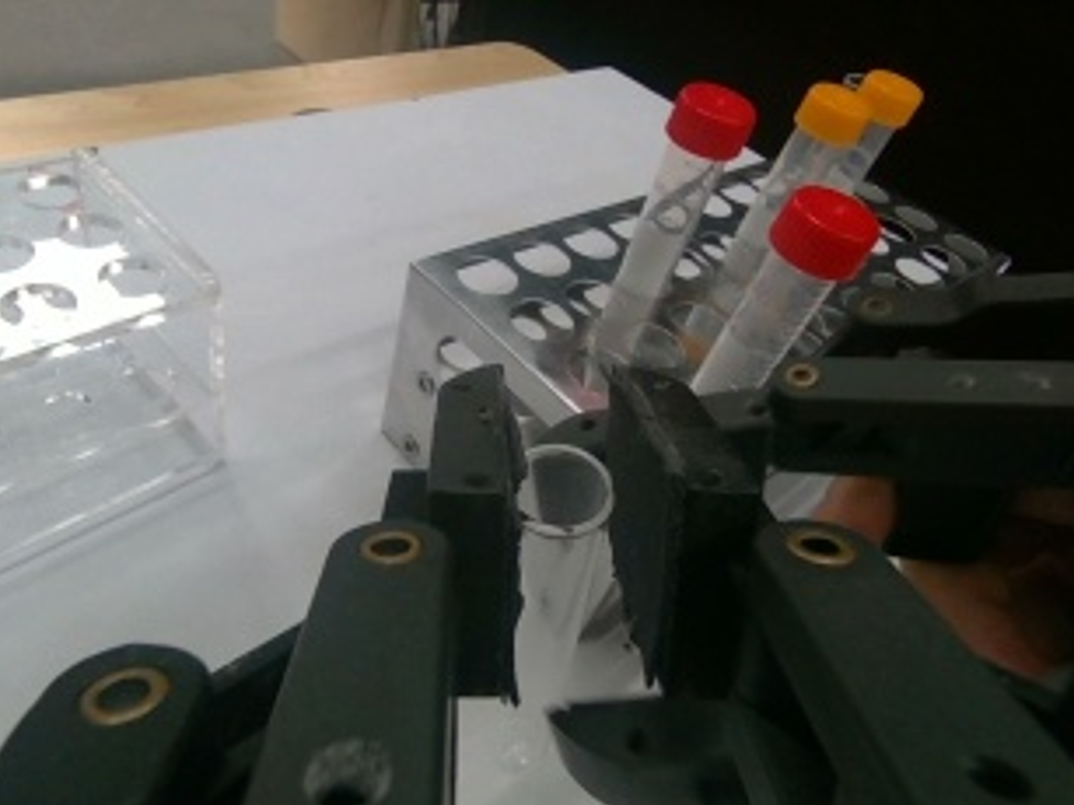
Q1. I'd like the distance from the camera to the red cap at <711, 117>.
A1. ~19.2 cm

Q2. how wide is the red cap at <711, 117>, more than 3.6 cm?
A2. No

